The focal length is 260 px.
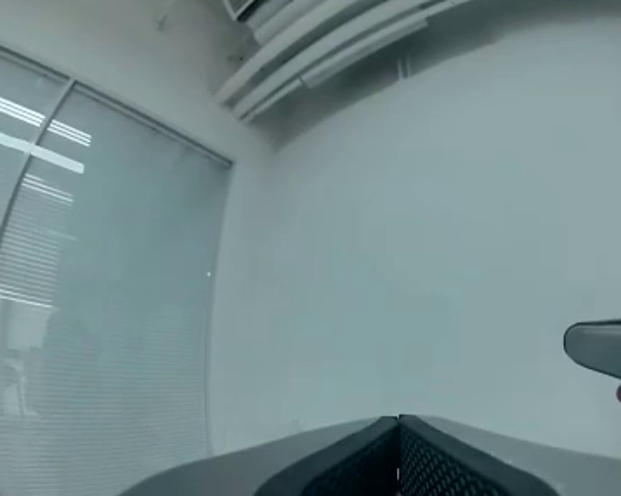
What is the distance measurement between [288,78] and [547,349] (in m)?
1.951

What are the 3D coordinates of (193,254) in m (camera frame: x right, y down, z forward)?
(-0.672, 0.025, 1.550)

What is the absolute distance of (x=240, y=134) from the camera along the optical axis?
1933 mm

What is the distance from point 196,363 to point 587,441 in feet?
5.700

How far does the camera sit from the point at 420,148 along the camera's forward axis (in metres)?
1.110

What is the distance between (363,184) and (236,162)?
3.274 ft

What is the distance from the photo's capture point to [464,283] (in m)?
0.789

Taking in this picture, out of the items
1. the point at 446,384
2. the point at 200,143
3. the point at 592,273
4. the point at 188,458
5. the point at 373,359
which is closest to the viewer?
the point at 592,273

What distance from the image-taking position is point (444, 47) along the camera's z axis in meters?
1.228

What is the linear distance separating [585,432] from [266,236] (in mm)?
1839

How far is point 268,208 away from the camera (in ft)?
6.079

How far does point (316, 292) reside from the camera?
1.283m

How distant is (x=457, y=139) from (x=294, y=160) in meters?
1.123

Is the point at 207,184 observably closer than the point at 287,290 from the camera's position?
No

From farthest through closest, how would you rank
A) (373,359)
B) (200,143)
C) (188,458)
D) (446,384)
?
(200,143) > (188,458) > (373,359) > (446,384)

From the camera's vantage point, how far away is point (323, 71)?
5.060 ft

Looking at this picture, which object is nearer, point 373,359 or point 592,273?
point 592,273

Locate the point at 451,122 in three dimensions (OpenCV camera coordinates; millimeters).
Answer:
(600, -600, 1033)

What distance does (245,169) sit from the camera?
191.5 cm

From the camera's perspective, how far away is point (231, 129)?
1883 mm

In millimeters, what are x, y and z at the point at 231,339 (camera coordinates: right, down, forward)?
(-473, 509, 1511)

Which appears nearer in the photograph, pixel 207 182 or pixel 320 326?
pixel 320 326

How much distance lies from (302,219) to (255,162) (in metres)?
0.747
